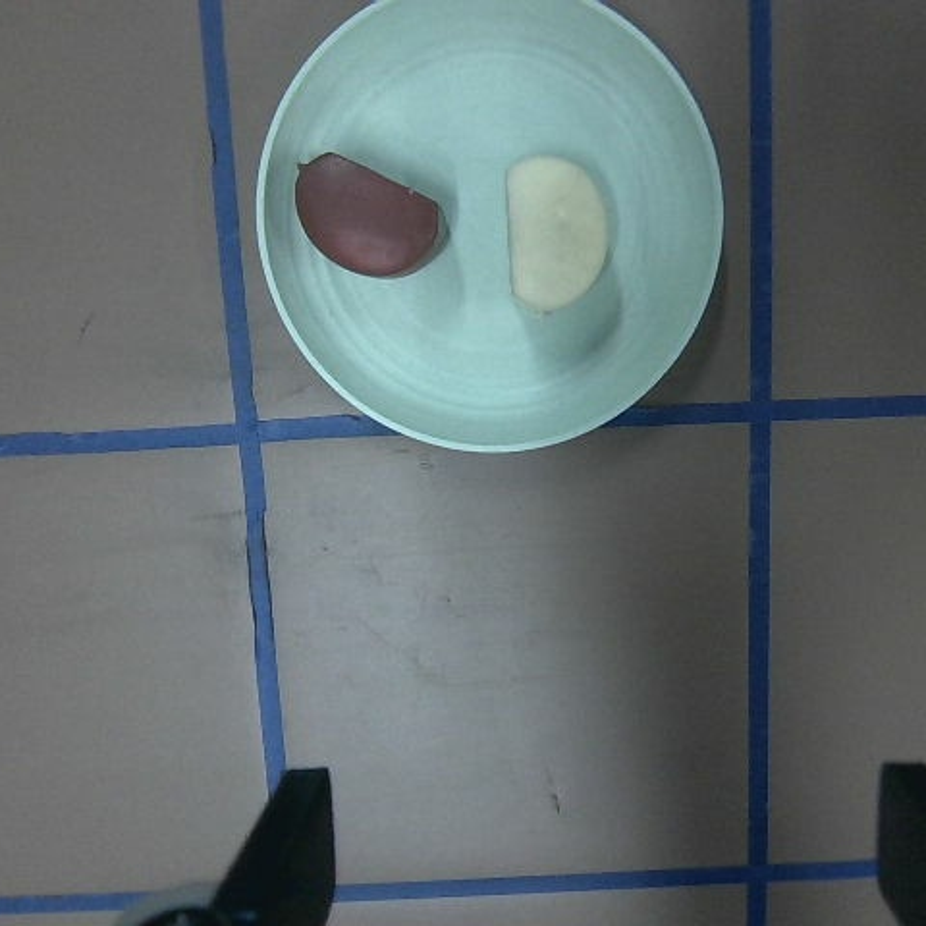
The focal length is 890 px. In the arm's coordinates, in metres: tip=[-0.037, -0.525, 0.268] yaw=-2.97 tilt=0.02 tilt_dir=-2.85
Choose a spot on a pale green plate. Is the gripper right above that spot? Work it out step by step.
Pale green plate: at (433, 91)
Where the gripper would land: (546, 523)
Gap right in the image ≈ -0.047 m
Gap up in the image ≈ 0.196 m
Image right, in the arm's axes = (cos(yaw), sin(yaw)) = (cos(-2.97), sin(-2.97)) = (-0.985, -0.171)
Image up, in the arm's axes = (-sin(yaw), cos(yaw)) = (0.171, -0.985)
Move = gap right × image right + gap up × image up = -0.047 × (-0.985, -0.171) + 0.196 × (0.171, -0.985) = (0.080, -0.185) m
Target = tip + move = (-0.037, -0.525) + (0.080, -0.185) = (0.043, -0.710) m
Distance to move = √(0.080² + (-0.185)²) = 0.202 m
Lined up (within 0.02 m)? 0.202 ≥ 0.02, so no
